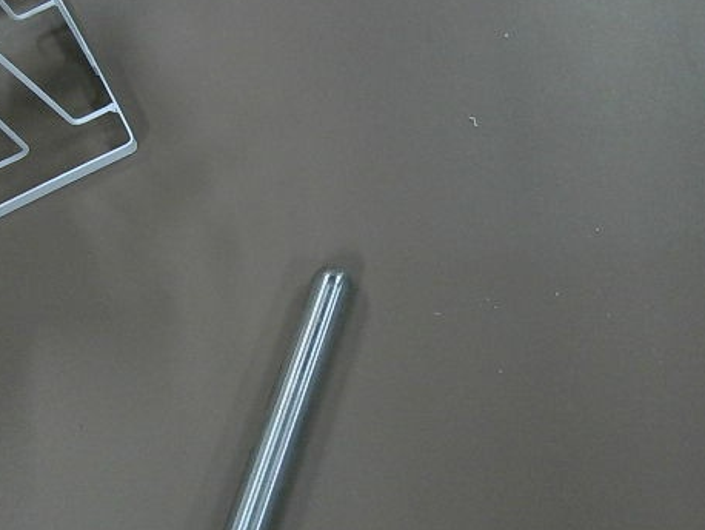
Question: The spot at pixel (222, 213) is how far from the camera? Use cm. A rough figure will do. Digits only.
Answer: 43

Question: How far do you reckon the spot at pixel (593, 379) is from the spot at pixel (154, 467)? Use cm. A rough figure will do. Digits only.
Answer: 26

Question: In this picture, how far from the camera is the spot at pixel (26, 308)? Use cm. A rough figure will do. Digits only.
Answer: 40

Question: how far away is the spot at pixel (304, 228) from the camera in this shot
Use cm. A rough figure will do. Digits only.
Answer: 43

Question: Range to the spot at pixel (593, 379)? Use cm. A rough figure will do. Digits only.
Answer: 44

Question: Straight-line distance, the spot at pixel (304, 228) to the spot at pixel (170, 60)? Use cm. A rough figure will do. Digits only.
Answer: 14

Question: How far into the scene is the spot at pixel (168, 37), counting from the camera? Use cm. A rough figure will do. Digits only.
Answer: 44

Question: distance camera the spot at pixel (170, 60)
Use cm. A rough figure will do. Digits only.
Answer: 44

